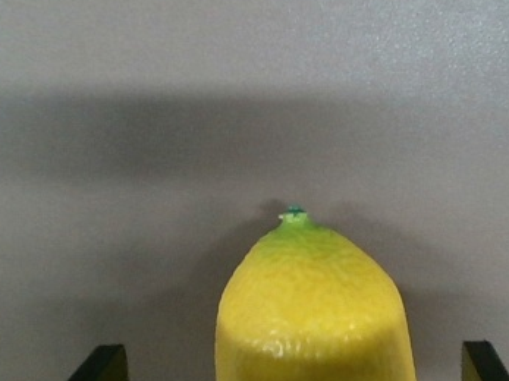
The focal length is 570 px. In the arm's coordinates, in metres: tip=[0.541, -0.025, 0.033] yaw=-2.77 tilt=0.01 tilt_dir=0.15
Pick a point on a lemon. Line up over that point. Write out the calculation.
Lemon: pixel (316, 368)
Going straight down, the gripper lands at: (295, 350)
Gap right in the picture ≈ 0.006 m
Gap up in the picture ≈ 0.001 m
Picture right, in the arm's axes = (cos(yaw), sin(yaw)) = (cos(-2.77), sin(-2.77)) = (-0.932, -0.363)
Picture up, in the arm's axes = (-sin(yaw), cos(yaw)) = (0.363, -0.932)
Move = gap right * picture right + gap up * picture up = 0.006 * (-0.932, -0.363) + 0.001 * (0.363, -0.932) = (-0.005, -0.003) m
New position = tip + move = (0.541, -0.025) + (-0.005, -0.003) = (0.536, -0.028) m
Distance to move = sqrt((-0.005)^2 + (-0.003)^2) = 0.006 m
Lined up already (within 0.02 m)? 0.006 < 0.02, so yes
